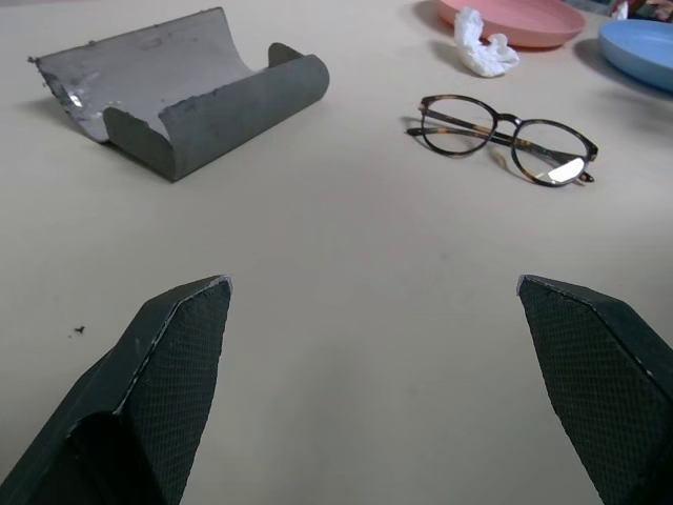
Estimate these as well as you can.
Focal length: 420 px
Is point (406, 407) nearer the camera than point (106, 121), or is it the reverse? point (406, 407)
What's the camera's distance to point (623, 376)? around 0.064 m
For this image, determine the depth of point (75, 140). around 0.249 m
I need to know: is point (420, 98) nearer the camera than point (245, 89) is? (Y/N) N
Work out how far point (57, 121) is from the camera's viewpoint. around 0.261 m
